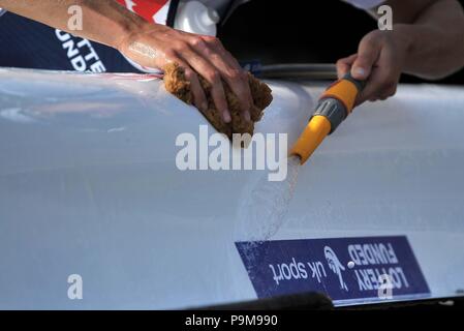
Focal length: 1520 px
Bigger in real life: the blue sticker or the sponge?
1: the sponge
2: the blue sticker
2
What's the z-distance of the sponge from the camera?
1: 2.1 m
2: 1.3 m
1
